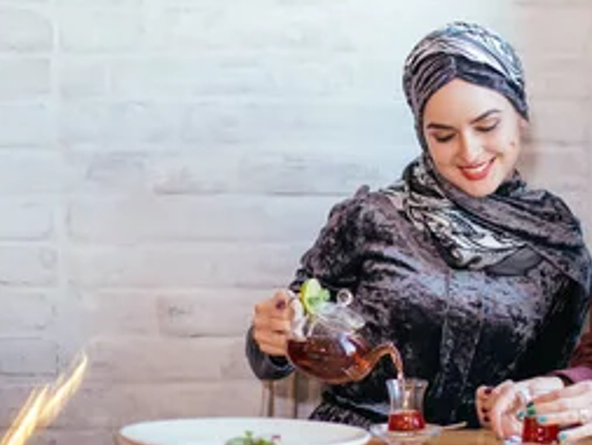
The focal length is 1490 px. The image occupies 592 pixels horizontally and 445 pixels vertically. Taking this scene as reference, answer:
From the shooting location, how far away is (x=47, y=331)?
2696mm

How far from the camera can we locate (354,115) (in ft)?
9.00

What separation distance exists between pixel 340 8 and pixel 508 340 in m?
0.74

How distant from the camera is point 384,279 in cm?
238

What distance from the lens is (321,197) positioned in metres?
2.73

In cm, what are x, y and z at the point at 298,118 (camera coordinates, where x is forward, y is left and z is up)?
(273, 0, 19)

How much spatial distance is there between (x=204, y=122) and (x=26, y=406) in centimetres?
61

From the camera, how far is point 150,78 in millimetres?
2718

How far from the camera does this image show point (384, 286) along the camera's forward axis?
2.38 metres

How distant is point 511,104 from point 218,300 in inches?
27.1

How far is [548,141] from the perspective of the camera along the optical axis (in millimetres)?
2786

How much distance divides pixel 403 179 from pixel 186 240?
45cm

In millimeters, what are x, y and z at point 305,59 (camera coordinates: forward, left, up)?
(2733, -17, 298)

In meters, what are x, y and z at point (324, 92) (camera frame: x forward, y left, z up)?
(2.74, -0.05, 0.24)

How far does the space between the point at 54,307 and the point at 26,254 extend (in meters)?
0.11

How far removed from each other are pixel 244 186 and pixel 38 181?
371 millimetres

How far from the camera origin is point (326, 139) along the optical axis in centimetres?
273

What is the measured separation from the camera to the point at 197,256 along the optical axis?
2722mm
